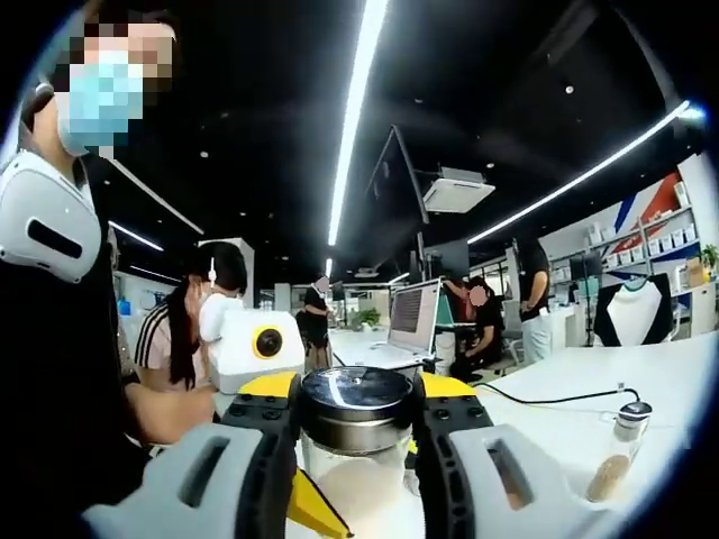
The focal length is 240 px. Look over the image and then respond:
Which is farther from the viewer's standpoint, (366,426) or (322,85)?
(322,85)

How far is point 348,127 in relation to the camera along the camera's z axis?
1811 millimetres

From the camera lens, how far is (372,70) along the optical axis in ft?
4.050

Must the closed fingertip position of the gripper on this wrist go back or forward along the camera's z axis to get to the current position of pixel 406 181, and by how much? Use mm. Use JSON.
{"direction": "forward", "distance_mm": 529}

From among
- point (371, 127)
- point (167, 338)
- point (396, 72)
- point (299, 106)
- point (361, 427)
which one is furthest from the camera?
point (371, 127)

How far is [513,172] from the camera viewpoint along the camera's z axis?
113.35 inches

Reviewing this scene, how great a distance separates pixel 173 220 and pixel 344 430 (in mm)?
4946

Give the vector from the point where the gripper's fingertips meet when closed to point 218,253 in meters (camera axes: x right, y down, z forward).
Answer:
(-0.417, -0.102, 0.487)

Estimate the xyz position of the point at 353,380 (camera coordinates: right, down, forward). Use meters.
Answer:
(-0.001, 0.054, 0.106)

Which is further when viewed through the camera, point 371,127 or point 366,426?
point 371,127

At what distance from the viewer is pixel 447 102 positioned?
1964 millimetres

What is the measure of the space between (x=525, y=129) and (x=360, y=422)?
3.420m

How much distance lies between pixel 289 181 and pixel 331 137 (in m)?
1.083

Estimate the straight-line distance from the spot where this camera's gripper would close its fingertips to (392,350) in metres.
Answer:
0.748

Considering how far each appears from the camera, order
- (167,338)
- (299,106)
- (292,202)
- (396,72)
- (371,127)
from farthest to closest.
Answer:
(292,202) → (371,127) → (299,106) → (396,72) → (167,338)

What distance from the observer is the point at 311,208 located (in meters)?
4.034

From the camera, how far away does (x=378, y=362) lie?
2.217 feet

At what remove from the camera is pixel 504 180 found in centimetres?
309.8

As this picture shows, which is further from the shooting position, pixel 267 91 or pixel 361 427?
pixel 267 91

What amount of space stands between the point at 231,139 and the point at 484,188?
10.846 feet

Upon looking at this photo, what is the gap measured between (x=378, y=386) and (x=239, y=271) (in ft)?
2.201

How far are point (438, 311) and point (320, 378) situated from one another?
1900 mm

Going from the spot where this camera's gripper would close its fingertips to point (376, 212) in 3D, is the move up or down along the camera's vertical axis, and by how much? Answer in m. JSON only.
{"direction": "up", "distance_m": 0.289}

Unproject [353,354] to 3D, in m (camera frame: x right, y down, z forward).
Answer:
(-0.010, 0.314, 0.833)

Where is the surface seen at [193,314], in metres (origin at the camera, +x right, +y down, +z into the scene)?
(-0.485, 0.138, 0.578)

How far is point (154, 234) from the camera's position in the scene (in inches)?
147.77

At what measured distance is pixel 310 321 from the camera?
3.683m
